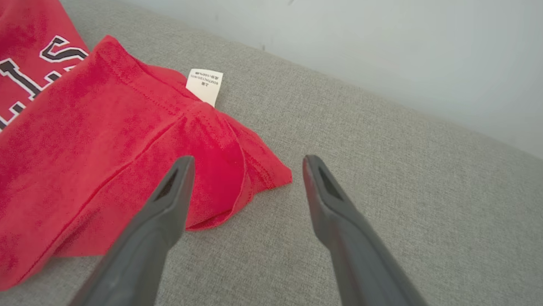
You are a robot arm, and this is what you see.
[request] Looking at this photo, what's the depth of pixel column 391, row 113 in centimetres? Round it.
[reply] Around 27 cm
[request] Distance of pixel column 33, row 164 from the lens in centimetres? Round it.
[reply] Around 16 cm
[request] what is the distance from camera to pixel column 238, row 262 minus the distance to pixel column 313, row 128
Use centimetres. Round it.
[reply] Around -7 cm
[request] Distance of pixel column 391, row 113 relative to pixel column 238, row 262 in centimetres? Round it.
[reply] Around 20 cm
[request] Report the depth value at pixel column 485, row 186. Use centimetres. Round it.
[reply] Around 23 cm
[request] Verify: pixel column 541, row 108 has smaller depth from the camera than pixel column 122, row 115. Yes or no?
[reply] No
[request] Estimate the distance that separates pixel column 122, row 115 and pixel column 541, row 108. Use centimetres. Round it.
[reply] Around 48 cm
